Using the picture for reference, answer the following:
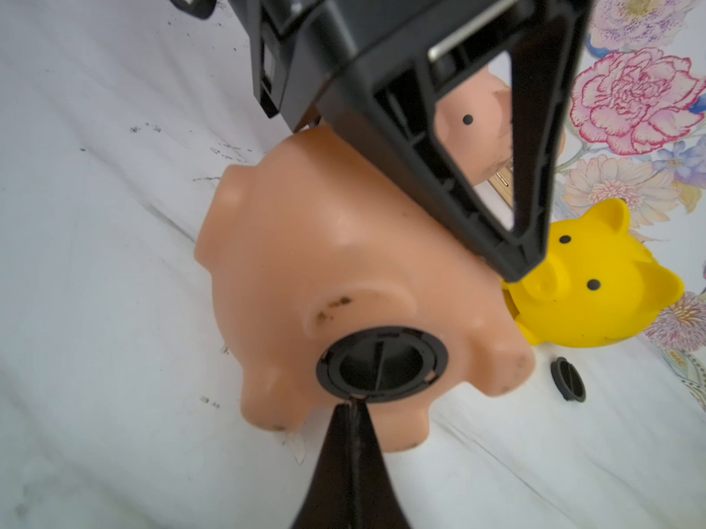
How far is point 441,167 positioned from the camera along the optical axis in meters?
0.070

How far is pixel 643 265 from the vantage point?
0.209 meters

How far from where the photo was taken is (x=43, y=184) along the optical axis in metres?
0.128

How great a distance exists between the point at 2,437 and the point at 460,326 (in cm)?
14.5

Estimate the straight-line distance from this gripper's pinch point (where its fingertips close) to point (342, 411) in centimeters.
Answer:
1.1

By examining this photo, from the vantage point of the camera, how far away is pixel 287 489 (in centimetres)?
12.5

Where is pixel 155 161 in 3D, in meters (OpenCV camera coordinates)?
(-0.111, -0.054, 0.162)

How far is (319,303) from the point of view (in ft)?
0.251

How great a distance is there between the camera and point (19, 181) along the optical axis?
0.408ft

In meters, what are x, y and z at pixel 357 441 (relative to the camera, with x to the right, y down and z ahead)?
(0.001, 0.042, 0.077)

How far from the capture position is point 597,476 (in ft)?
0.777

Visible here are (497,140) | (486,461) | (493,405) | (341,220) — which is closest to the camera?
(341,220)

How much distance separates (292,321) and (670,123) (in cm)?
60.8

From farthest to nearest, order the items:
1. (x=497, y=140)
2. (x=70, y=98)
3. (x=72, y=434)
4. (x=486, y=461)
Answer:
(x=497, y=140)
(x=486, y=461)
(x=70, y=98)
(x=72, y=434)

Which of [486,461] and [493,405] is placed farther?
[493,405]

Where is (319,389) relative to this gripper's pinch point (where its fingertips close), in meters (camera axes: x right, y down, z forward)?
(-0.010, -0.008, 0.005)

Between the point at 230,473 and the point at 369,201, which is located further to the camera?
the point at 230,473

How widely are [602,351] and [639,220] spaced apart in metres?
0.249

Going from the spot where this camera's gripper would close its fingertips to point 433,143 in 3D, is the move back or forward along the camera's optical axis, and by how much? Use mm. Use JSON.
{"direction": "back", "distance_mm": 32}

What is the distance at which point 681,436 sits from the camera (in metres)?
0.344

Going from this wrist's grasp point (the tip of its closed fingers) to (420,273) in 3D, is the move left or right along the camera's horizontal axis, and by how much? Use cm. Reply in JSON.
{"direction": "right", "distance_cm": 1.9}

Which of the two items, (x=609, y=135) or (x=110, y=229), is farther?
(x=609, y=135)

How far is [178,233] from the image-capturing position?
150mm

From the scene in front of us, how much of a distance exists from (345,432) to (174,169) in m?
0.161

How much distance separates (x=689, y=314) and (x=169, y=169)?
67.2 cm

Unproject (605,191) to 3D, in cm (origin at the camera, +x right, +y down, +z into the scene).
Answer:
(40.5, -11.0, 48.0)

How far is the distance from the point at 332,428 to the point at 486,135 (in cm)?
23.6
